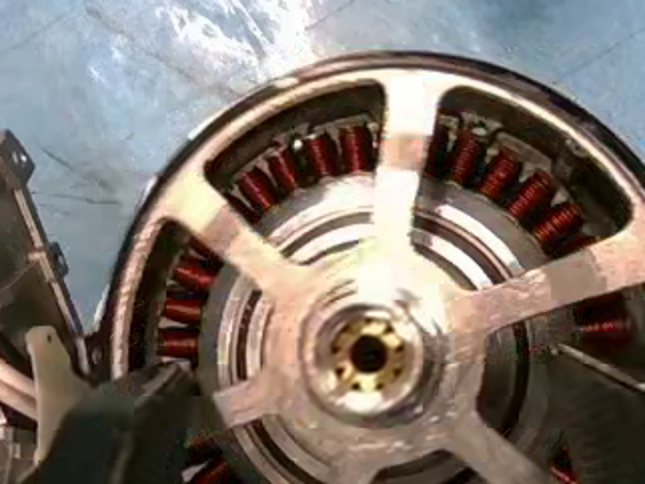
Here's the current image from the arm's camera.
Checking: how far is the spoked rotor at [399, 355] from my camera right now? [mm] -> 108 mm.
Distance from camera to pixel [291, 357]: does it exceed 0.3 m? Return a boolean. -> False
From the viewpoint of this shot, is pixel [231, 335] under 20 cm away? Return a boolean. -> True
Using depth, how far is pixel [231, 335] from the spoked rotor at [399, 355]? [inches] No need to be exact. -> 1 in.
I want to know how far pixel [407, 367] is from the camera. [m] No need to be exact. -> 0.11 m.
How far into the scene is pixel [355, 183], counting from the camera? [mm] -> 123 mm.
